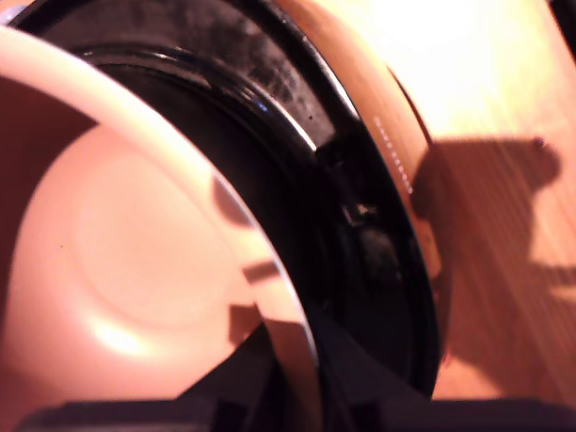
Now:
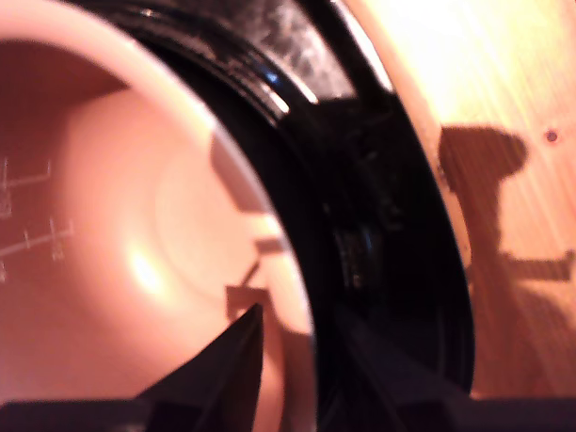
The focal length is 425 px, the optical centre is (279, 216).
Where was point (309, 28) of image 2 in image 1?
[286, 62]
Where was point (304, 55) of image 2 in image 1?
[283, 84]
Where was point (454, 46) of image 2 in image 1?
[441, 66]
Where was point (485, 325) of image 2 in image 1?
[487, 324]
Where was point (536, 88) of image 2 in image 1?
[520, 101]
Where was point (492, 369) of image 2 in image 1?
[497, 368]
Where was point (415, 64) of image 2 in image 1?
[407, 84]
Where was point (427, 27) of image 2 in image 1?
[416, 50]
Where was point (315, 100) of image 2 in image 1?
[297, 123]
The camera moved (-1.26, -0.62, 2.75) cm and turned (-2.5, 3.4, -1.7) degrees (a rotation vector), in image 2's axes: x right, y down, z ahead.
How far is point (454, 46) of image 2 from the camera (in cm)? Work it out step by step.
Match in image 1: (441, 66)
Lens distortion: small
Corrected for the turn = (441, 66) rotated by (2.5, -3.4, 1.7) degrees = (420, 53)
Shift in x = 420 - 454 = -34 px
Pixels from centre = 420 - 279 = 141 px
Depth = (focal length × move right - pixels from centre × move ahead) / shift = (425 × (-1.26) - 141 × 2.75) / (-34) = (-535.5 - 387.75) / (-34) = -923.25 / (-34) = 27.2 cm
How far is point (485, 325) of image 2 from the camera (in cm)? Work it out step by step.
Match in image 1: (487, 324)
Lens distortion: small
Corrected for the turn = (487, 324) rotated by (2.5, -3.4, 1.7) degrees = (452, 307)
Shift in x = 452 - 485 = -33 px
Pixels from centre = 452 - 279 = 173 px
Depth = (focal length × move right - pixels from centre × move ahead) / shift = (425 × (-1.26) - 173 × 2.75) / (-33) = (-535.5 - 475.75) / (-33) = -1011.25 / (-33) = 30.6 cm
